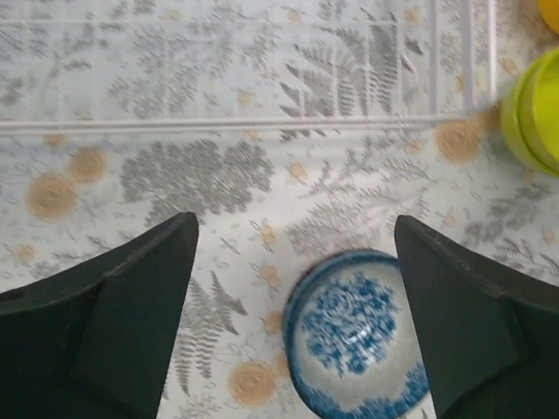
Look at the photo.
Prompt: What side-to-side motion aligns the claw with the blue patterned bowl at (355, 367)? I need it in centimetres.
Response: right by 4.6 centimetres

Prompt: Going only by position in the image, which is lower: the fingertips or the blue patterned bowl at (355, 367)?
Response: the blue patterned bowl at (355, 367)

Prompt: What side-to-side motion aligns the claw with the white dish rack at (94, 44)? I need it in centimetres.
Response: left by 17.8 centimetres

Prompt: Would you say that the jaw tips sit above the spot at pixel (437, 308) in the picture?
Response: yes

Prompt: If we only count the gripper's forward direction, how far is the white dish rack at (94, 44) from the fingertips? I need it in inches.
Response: 9.0 inches

